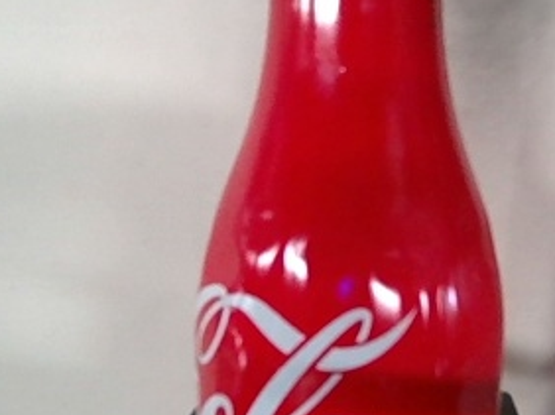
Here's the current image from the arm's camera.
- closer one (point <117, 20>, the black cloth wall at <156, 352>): not in this picture
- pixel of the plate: not visible
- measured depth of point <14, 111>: 19.5 cm
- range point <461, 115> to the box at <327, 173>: not visible
